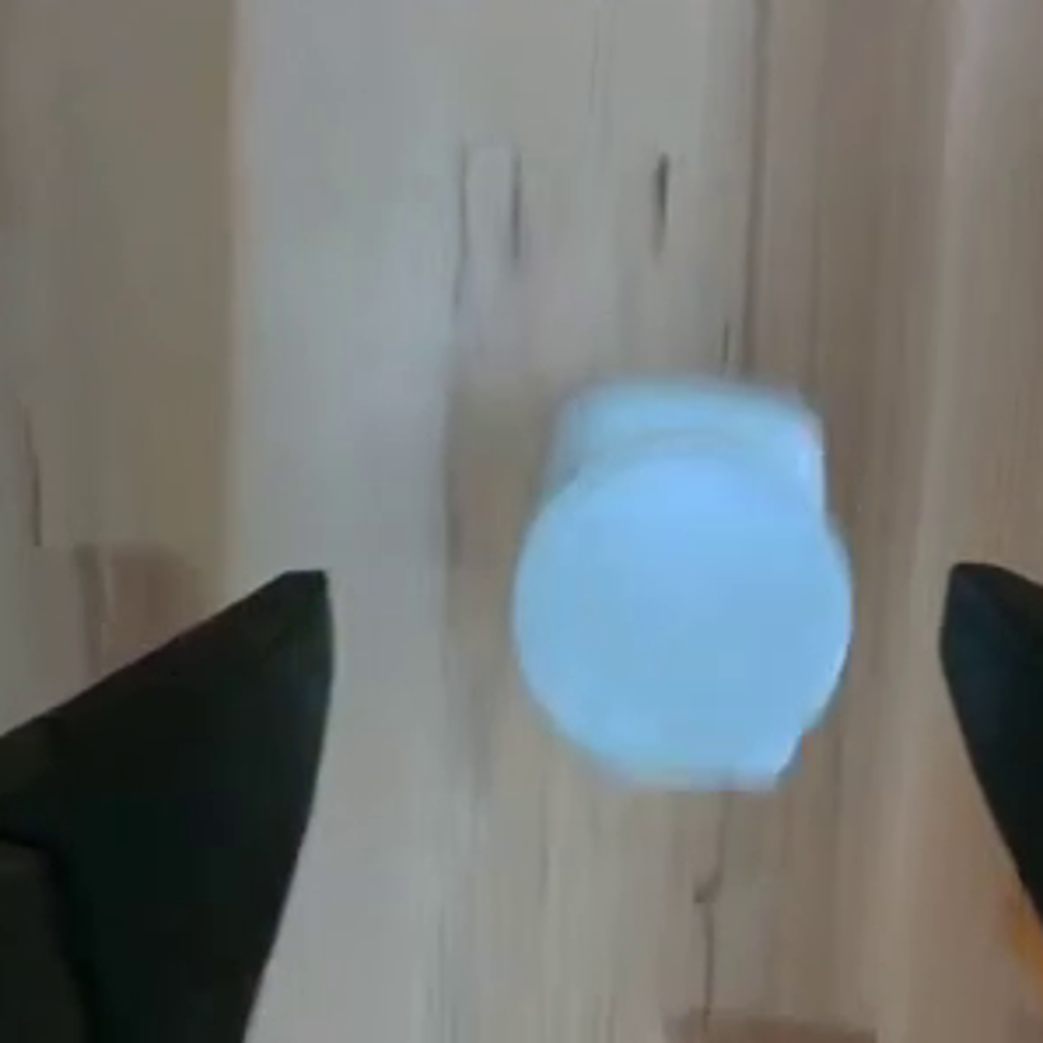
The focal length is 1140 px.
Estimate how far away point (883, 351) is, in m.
0.203
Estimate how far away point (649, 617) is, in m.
0.128
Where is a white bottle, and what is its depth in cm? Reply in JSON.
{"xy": [680, 575], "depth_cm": 12.7}
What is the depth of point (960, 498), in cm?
20.3
